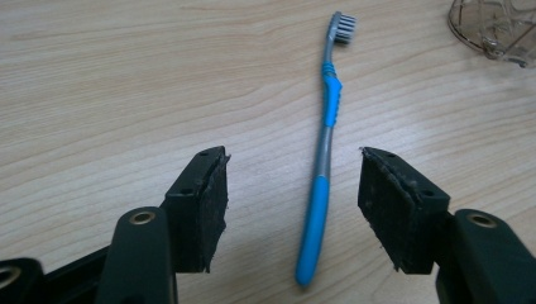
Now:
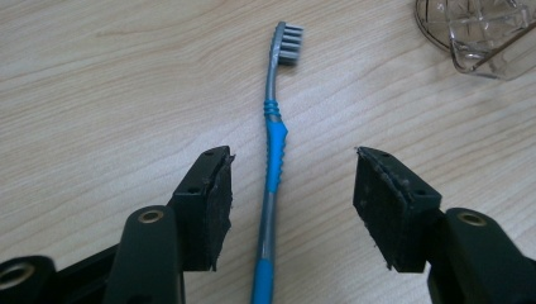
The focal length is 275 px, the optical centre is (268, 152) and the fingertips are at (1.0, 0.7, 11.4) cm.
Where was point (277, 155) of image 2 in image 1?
[333, 102]
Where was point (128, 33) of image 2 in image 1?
[207, 9]
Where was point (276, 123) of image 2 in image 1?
[332, 79]
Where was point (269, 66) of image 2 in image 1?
[327, 40]
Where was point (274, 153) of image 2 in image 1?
[331, 100]
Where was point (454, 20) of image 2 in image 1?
[484, 23]
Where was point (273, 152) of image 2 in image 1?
[330, 99]
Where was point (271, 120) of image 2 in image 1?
[328, 76]
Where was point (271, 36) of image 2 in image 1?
[328, 22]
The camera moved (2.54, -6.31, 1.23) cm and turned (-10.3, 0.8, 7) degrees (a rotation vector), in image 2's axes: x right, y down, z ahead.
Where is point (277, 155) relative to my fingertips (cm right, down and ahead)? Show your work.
Match in image 1: (333, 102)
Lens distortion: small
Corrected for the turn = (333, 102) rotated by (10.3, -0.8, -7) degrees = (322, 41)
Shift in y = 41 − 155 = -114 px
Pixels from centre = 41 − 152 = -111 px
Depth = (focal length × move down − pixels from centre × move ahead) / shift = (275 × (-6.31) − (-111) × 1.23) / (-114) = (-1735.25 − (-136.53)) / (-114) = -1598.72 / (-114) = 14.0 cm
Right of the camera = (x − centre x) × depth / focal length = (277 − 268) × 14.0 / 275 = 0.5 cm
Down from the camera = (y − centre y) × depth / focal length = (155 − 152) × 14.0 / 275 = 0.2 cm
From the fingertips = (right, down, depth) − fingertips = (0.5, 0.2, 14.0) − (1.0, 0.7, 11.4) = (-0.5, -0.5, 2.6) cm
Would closing now pinch that exact spot? no
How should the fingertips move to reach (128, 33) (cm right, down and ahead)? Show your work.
Match in image 1: (207, 9)
Lens distortion: small
Corrected for the turn = (207, 9) rotated by (10.3, -0.8, -7) degrees = (173, -51)
Shift in y = -51 − 33 = -84 px
Pixels from centre = -51 − 152 = -203 px
Depth = (focal length × move down − pixels from centre × move ahead) / shift = (275 × (-6.31) − (-203) × 1.23) / (-84) = (-1735.25 − (-249.69)) / (-84) = -1485.56 / (-84) = 17.7 cm
Right of the camera = (x − centre x) × depth / focal length = (128 − 268) × 17.7 / 275 = -9.0 cm
Down from the camera = (y − centre y) × depth / focal length = (33 − 152) × 17.7 / 275 = -7.7 cm
From the fingertips = (right, down, depth) − fingertips = (-9.0, -7.7, 17.7) − (1.0, 0.7, 11.4) = (-10.0, -8.4, 6.3) cm
Would closing now pinch that exact spot? no
